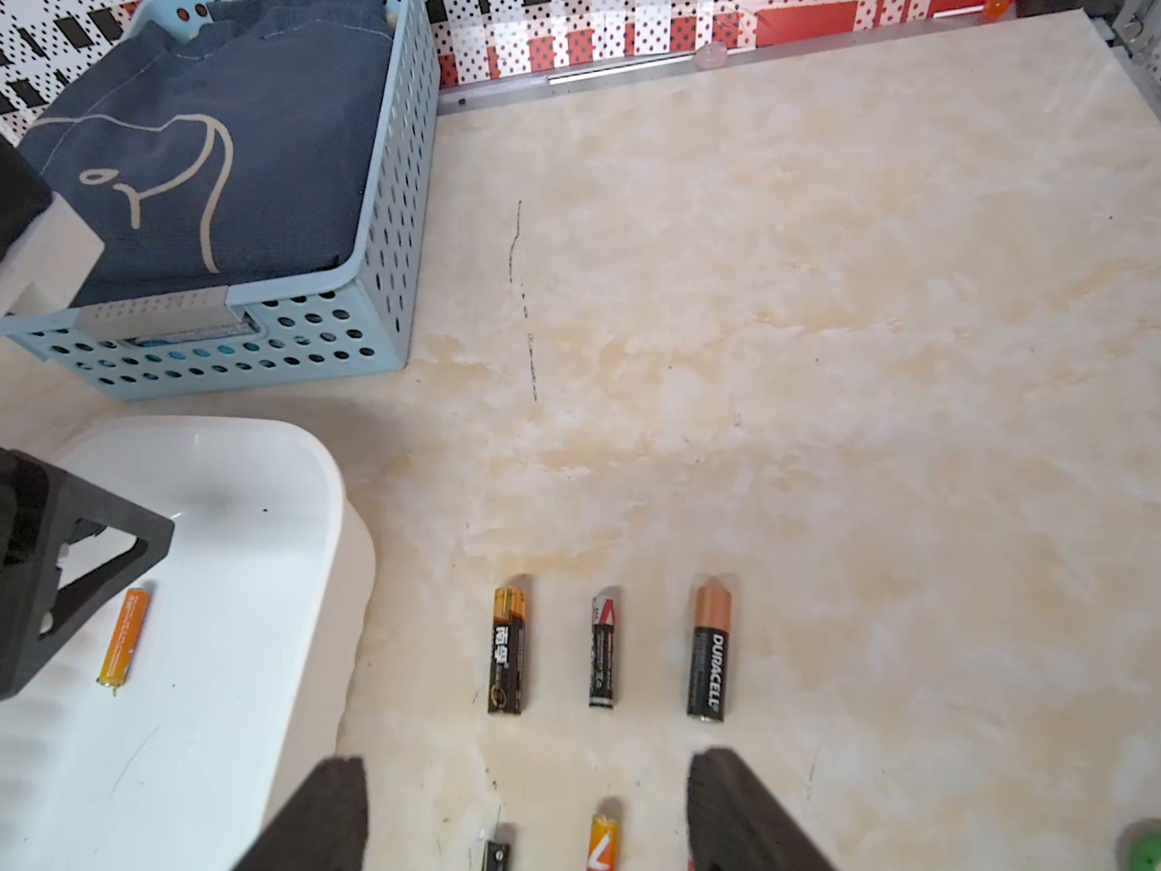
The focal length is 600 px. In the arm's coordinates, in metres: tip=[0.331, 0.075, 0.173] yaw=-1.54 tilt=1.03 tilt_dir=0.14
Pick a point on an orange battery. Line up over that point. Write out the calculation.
Orange battery: at (138, 606)
Going straight down, the gripper lands at: (596, 838)
Offset right in the picture ≈ -0.224 m
Offset up in the picture ≈ 0.094 m
Picture right, in the arm's axes = (cos(yaw), sin(yaw)) = (cos(-1.54), sin(-1.54)) = (0.031, -1.000)
Picture up, in the arm's axes = (-sin(yaw), cos(yaw)) = (1.000, 0.031)
Move = offset right * picture right + offset up * picture up = -0.224 * (0.031, -1.000) + 0.094 * (1.000, 0.031) = (0.087, 0.227) m
Goal = tip + move = (0.331, 0.075) + (0.087, 0.227) = (0.418, 0.302) m
Distance to move = sqrt(0.087^2 + 0.227^2) = 0.243 m
Lined up already (within 0.02 m)? 0.243 >= 0.02, so no
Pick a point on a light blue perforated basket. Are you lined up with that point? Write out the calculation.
Light blue perforated basket: at (318, 324)
Going straight down, the gripper lands at: (596, 838)
Offset right in the picture ≈ -0.124 m
Offset up in the picture ≈ 0.209 m
Picture right, in the arm's axes = (cos(yaw), sin(yaw)) = (cos(-1.54), sin(-1.54)) = (0.031, -1.000)
Picture up, in the arm's axes = (-sin(yaw), cos(yaw)) = (1.000, 0.031)
Move = offset right * picture right + offset up * picture up = -0.124 * (0.031, -1.000) + 0.209 * (1.000, 0.031) = (0.205, 0.130) m
Goal = tip + move = (0.331, 0.075) + (0.205, 0.130) = (0.536, 0.205) m
Distance to move = sqrt(0.205^2 + 0.130^2) = 0.243 m
Lined up (within 0.02 m)? 0.243 >= 0.02, so no
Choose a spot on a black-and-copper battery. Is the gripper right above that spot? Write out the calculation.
Black-and-copper battery: at (509, 598)
Going straight down, the gripper lands at: (596, 838)
Offset right in the picture ≈ -0.031 m
Offset up in the picture ≈ 0.085 m
Picture right, in the arm's axes = (cos(yaw), sin(yaw)) = (cos(-1.54), sin(-1.54)) = (0.031, -1.000)
Picture up, in the arm's axes = (-sin(yaw), cos(yaw)) = (1.000, 0.031)
Move = offset right * picture right + offset up * picture up = -0.031 * (0.031, -1.000) + 0.085 * (1.000, 0.031) = (0.084, 0.034) m
Goal = tip + move = (0.331, 0.075) + (0.084, 0.034) = (0.415, 0.109) m
Distance to move = sqrt(0.084^2 + 0.034^2) = 0.091 m
Lined up (within 0.02 m)? 0.091 >= 0.02, so no
